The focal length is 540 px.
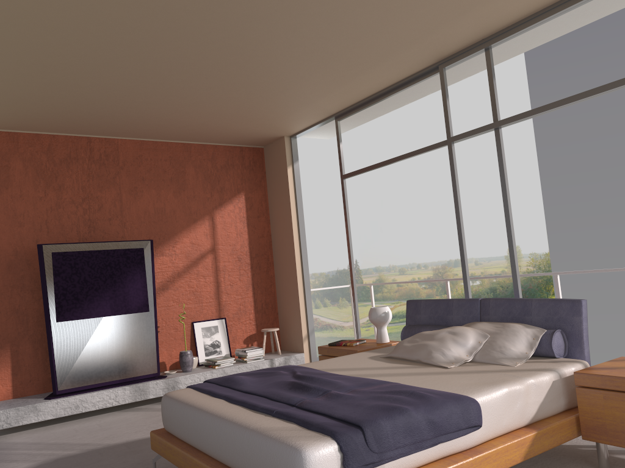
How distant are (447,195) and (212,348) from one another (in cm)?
1860

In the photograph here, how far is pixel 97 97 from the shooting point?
17.1 feet

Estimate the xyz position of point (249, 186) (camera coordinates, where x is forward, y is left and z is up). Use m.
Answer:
(7.53, 0.88, 0.67)

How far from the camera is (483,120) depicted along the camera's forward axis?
78.1 feet

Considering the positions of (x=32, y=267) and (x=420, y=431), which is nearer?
(x=420, y=431)

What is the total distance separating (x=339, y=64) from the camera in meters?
4.94

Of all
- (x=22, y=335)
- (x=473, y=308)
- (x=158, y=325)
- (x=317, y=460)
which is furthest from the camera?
(x=158, y=325)

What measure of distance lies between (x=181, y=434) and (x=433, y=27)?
3546 millimetres

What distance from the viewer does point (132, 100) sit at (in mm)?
5365

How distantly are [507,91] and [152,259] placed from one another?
2139cm

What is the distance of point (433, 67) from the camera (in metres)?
5.16

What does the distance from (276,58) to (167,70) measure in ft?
3.14

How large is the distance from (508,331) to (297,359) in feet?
12.1

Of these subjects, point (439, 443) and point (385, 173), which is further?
point (385, 173)

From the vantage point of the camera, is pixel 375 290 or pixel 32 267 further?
pixel 375 290

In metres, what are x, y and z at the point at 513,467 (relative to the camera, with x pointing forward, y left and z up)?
(3.26, -1.21, -1.41)

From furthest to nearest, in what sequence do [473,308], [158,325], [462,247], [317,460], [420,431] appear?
1. [158,325]
2. [462,247]
3. [473,308]
4. [420,431]
5. [317,460]

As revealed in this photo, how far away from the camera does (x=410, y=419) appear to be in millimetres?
2504

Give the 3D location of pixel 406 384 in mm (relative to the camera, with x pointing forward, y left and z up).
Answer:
(3186, -555, -889)

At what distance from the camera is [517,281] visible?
454cm

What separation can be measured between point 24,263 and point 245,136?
3021 millimetres

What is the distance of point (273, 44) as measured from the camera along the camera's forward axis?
14.4 ft

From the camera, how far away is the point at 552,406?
3.15 metres
